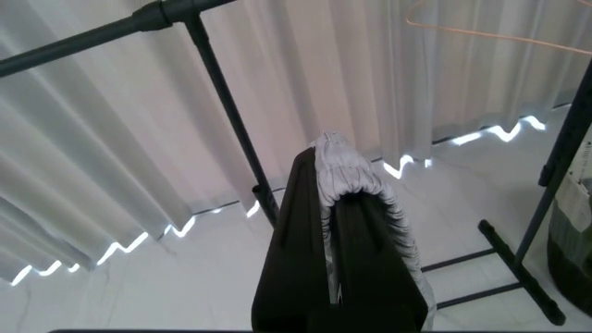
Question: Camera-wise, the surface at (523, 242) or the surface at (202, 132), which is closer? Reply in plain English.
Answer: Between the surface at (202, 132) and the surface at (523, 242), the nearer to the camera turns out to be the surface at (523, 242).

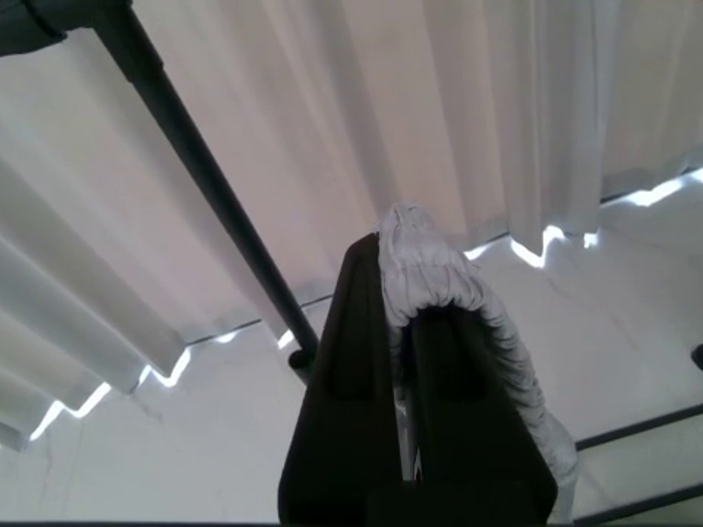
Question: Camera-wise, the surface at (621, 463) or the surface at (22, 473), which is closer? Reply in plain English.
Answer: Between the surface at (22, 473) and the surface at (621, 463), the nearer to the camera turns out to be the surface at (621, 463).

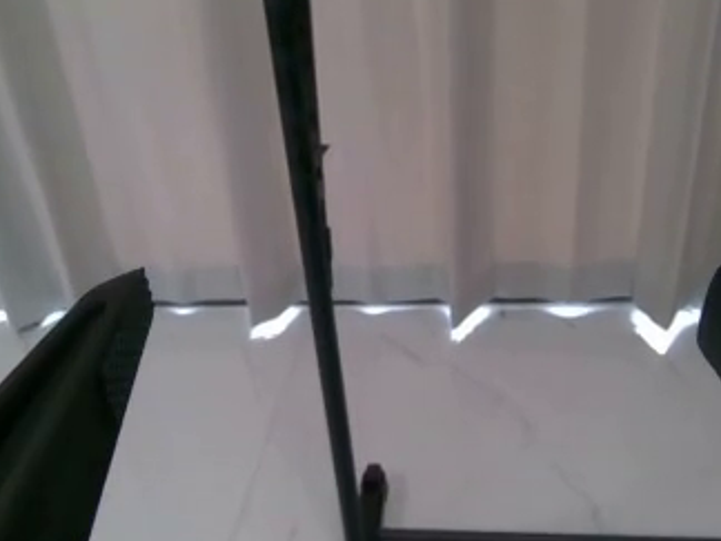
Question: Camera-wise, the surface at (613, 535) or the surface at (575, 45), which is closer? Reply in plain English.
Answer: Between the surface at (575, 45) and the surface at (613, 535), the nearer to the camera turns out to be the surface at (613, 535).

